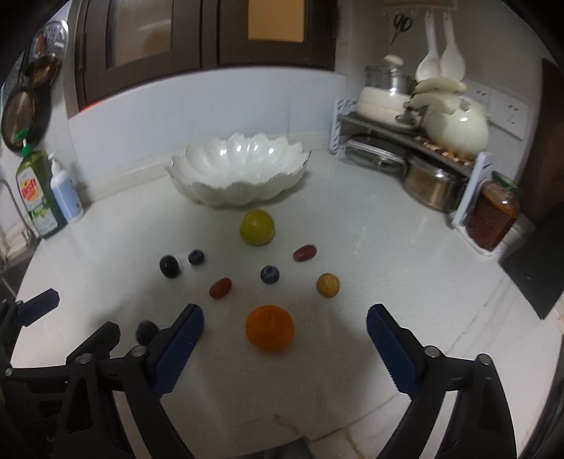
How much is the distance from the yellow-green plum at 257,227 to the dark plum at 169,266? Give it in centimetres. Format: JSON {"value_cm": 12.5}
Estimate the distance between the camera and the white scalloped bowl at 238,173. Give it in centimetres. Format: JSON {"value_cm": 46.3}
Which is closest to the camera between the dark plum at 169,266 and the spot at pixel 421,82? Format: JSON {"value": "dark plum at 169,266"}
How far apart are the spot at pixel 421,82 and the white scalloped bowl at 238,173 in real space, point to point? Give it in centimetres. Format: JSON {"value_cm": 47.0}
Need the farther of the spot at pixel 167,306 and the yellow-green plum at 257,227 from the camera. Format: JSON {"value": "yellow-green plum at 257,227"}
What distance separates the spot at pixel 165,101 from the camera? Give it in centimetres. Format: JSON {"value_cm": 37.3}
